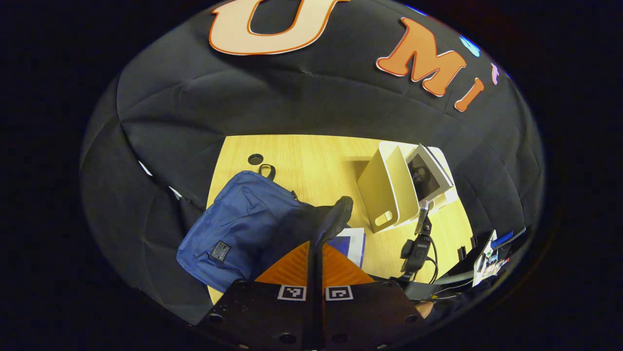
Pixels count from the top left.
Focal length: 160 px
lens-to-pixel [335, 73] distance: 0.34 meters.
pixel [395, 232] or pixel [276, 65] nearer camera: Pixel [276, 65].
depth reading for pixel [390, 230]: 0.45 meters.
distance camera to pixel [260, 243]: 0.28 meters.
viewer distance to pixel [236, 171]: 0.50 meters.
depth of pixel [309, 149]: 0.61 meters.
